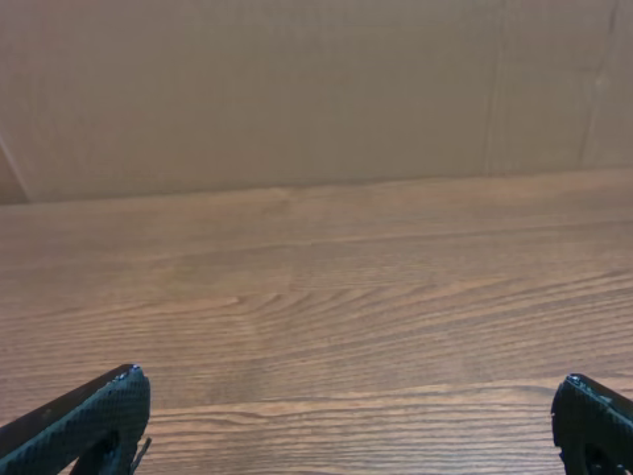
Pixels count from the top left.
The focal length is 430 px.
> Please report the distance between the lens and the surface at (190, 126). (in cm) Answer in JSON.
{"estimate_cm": 60}
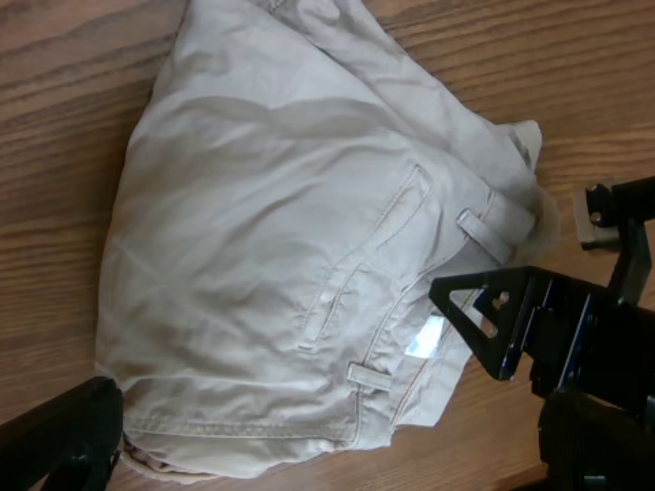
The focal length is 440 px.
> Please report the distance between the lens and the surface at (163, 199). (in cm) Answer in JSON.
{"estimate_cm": 22}
